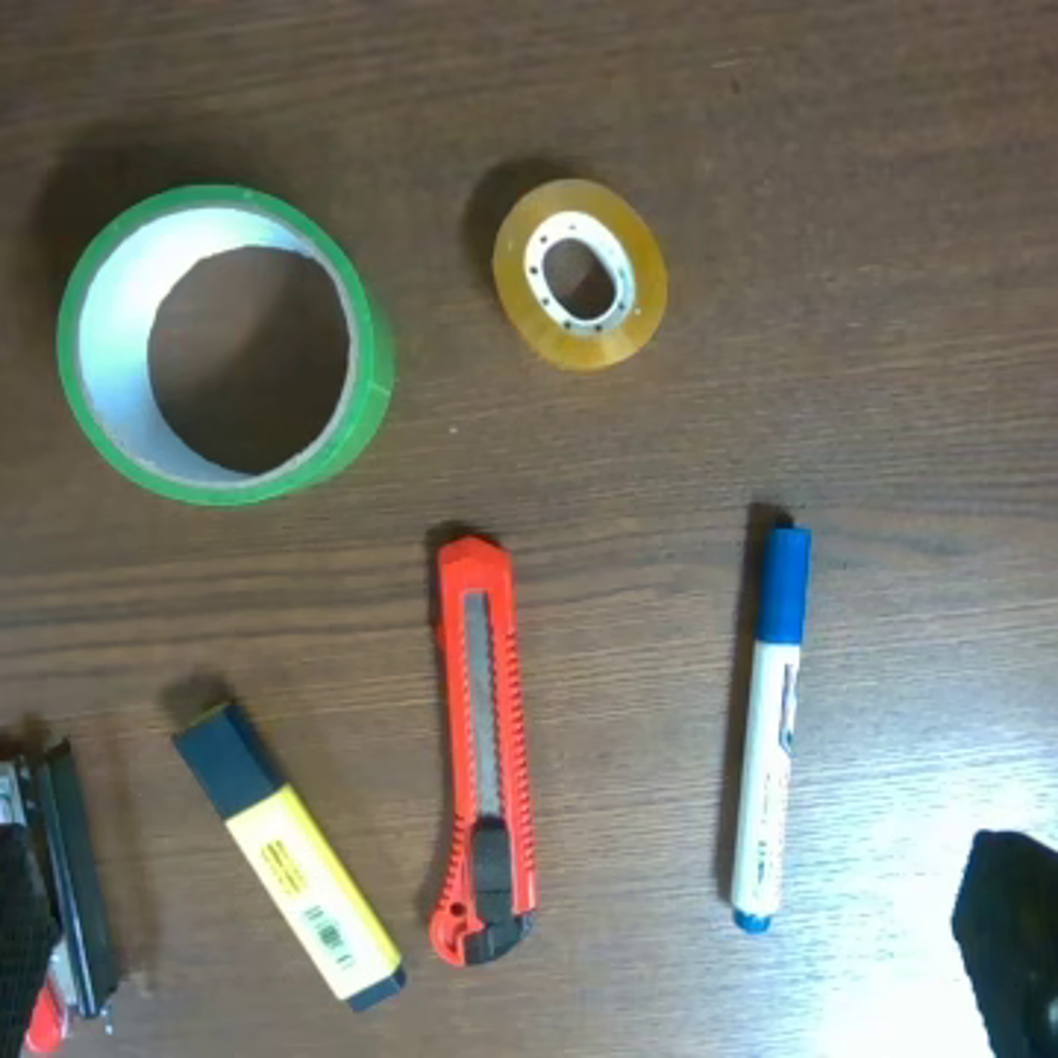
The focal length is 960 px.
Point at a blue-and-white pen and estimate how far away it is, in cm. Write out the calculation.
Location: (789, 545)
Edges: (752, 932), (788, 526)
Size in pixels = sqrt((788 - 752)**2 + (932 - 526)**2) = 408 px
Real size ~ 13.9 cm
Distance = focal length * real size / size in pixels = 960 * 13.9 / 408 = 32.7 cm
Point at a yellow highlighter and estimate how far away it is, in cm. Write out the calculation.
Location: (324, 909)
Edges: (200, 718), (381, 996)
Size in pixels = sqrt((381 - 200)**2 + (996 - 718)**2) = 332 px
Real size ~ 11.5 cm
Distance = focal length * real size / size in pixels = 960 * 11.5 / 332 = 33.3 cm
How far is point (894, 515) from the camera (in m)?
0.322
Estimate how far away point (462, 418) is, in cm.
31.9
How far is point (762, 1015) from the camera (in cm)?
34.0
